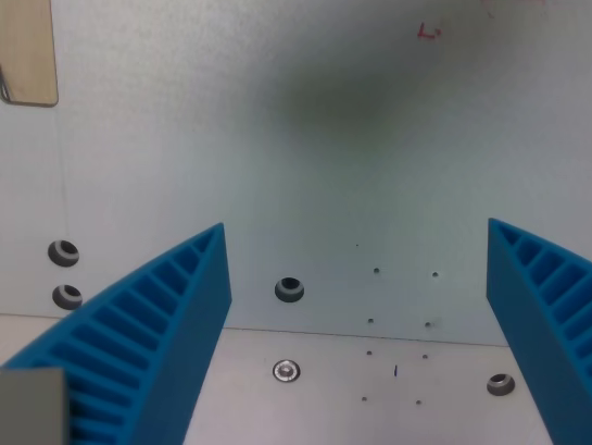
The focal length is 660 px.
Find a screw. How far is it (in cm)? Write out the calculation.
Position in the image: (287, 370)
Edges: (273, 371), (300, 371)
Span in the image = 300 − 273 = 27 px
Real span ≈ 1.8 cm
Distance from the camera = focal length × real span / span in the image = 660 × 1.8 / 27 = 44.0 cm
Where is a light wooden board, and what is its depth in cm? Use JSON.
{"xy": [27, 14], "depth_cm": 33.9}
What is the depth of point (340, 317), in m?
0.421
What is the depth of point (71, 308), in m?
0.415
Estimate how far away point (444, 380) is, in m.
0.444
